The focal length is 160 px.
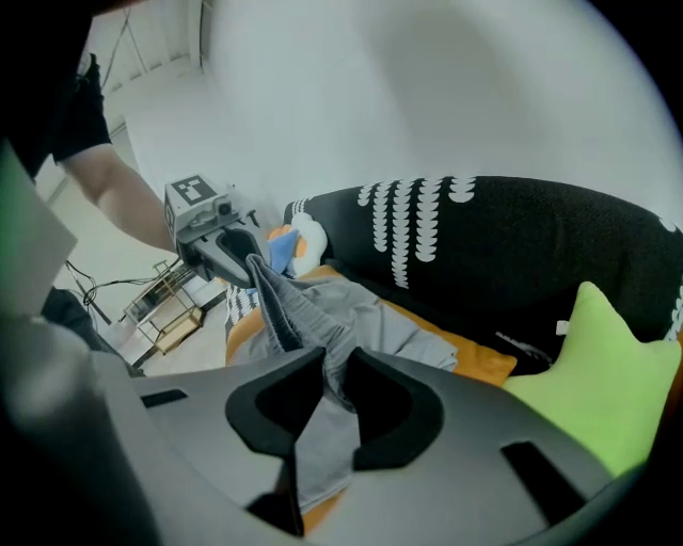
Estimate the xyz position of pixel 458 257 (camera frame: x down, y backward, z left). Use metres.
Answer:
(-0.027, -0.270, -0.224)

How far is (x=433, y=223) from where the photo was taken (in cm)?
29.1

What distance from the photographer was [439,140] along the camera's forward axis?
0.239 meters

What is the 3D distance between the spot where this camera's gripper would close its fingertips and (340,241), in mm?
515

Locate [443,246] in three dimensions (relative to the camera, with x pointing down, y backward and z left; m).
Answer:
(-0.050, -0.289, -0.203)

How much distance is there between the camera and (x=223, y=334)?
1117mm

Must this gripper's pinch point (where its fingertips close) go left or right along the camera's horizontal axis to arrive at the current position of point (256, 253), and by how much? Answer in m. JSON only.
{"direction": "left", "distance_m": 0.109}

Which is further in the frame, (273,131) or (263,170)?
(263,170)

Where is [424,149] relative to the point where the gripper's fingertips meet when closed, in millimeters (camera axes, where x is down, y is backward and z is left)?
(-316, -168, -184)

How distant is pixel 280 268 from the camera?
67.1cm

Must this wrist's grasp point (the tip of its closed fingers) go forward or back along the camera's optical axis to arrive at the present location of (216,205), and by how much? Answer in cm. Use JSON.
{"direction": "forward", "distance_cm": 8.3}

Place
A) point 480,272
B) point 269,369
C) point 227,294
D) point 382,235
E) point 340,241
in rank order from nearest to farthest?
point 269,369, point 480,272, point 382,235, point 340,241, point 227,294

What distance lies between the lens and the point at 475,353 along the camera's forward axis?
0.508 feet

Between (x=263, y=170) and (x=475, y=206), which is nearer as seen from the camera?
(x=475, y=206)

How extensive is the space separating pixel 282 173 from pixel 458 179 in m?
0.958

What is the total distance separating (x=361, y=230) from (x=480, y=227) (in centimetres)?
32.2

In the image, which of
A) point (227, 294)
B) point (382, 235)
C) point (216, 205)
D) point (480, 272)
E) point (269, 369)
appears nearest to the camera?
point (269, 369)

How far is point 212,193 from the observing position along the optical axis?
191 mm

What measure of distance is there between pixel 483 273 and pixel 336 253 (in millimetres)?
504

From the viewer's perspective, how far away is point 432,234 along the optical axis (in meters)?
0.300

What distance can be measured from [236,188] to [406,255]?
1343mm

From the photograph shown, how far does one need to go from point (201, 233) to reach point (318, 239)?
48.9 centimetres

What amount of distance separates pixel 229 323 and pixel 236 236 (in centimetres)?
56.2

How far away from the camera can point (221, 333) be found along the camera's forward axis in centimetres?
113.7

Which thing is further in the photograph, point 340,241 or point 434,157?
point 340,241

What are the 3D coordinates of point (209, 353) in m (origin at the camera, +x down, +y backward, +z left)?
(0.649, -0.979, 1.049)

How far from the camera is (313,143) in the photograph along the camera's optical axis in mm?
514
